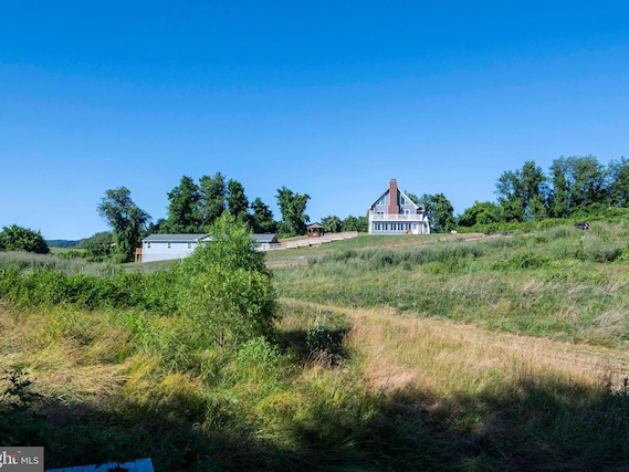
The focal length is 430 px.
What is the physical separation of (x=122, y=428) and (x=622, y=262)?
2176 cm

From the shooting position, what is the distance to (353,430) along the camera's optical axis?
488 centimetres

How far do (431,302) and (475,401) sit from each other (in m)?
9.17

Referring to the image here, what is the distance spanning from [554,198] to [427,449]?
73.7 meters

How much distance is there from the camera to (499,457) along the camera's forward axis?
4713 mm

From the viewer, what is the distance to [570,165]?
67.1 m

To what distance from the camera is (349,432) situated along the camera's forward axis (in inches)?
191

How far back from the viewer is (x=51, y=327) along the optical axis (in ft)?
22.2

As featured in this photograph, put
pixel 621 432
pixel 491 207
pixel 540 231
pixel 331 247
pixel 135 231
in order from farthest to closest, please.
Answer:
pixel 491 207
pixel 135 231
pixel 331 247
pixel 540 231
pixel 621 432

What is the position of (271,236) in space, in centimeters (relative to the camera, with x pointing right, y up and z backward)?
(-575, -1, -5724)

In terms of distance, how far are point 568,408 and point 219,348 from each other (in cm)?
497

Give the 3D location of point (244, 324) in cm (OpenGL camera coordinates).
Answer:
(-106, -135, -653)

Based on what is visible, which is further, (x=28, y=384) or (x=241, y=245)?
(x=241, y=245)

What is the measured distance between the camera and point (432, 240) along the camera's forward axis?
143ft

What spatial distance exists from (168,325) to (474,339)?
6.60 m

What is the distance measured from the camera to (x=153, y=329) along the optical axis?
6.72 meters

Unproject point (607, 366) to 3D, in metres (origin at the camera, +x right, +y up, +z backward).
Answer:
(5.47, -2.44, -7.91)

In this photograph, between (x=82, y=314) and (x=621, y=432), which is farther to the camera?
(x=82, y=314)

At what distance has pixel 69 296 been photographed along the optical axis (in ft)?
29.1

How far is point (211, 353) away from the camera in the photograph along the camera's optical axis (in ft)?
21.2

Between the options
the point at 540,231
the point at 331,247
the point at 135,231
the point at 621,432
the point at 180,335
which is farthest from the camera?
the point at 135,231

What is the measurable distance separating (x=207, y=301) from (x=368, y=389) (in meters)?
2.66
